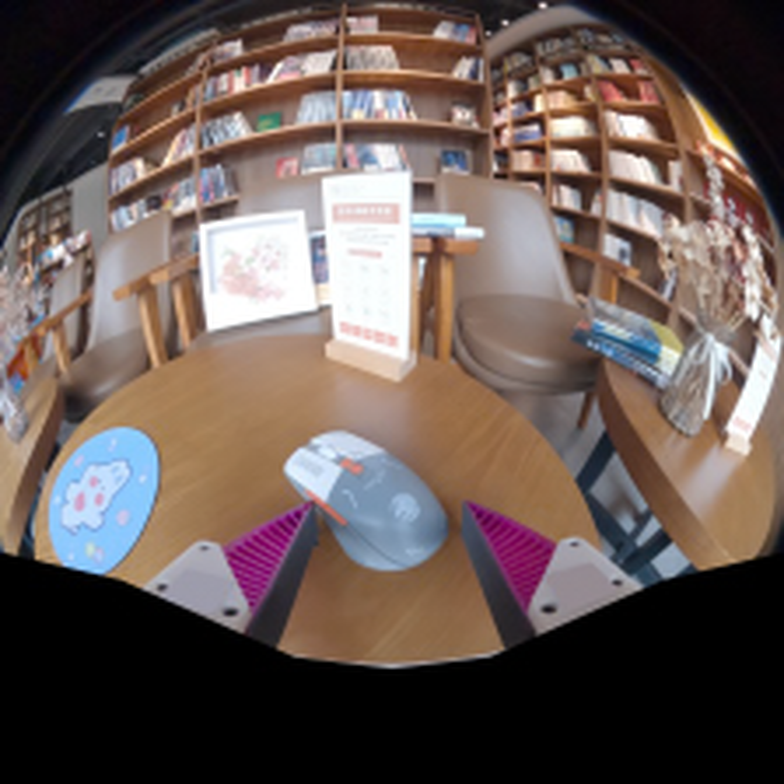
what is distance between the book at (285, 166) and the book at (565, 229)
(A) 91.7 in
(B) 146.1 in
(A)
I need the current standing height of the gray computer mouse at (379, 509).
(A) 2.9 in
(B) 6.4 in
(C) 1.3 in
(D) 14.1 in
(C)
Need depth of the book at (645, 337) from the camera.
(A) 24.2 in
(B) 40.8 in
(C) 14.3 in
(C)
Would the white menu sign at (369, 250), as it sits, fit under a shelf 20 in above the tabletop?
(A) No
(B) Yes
(B)
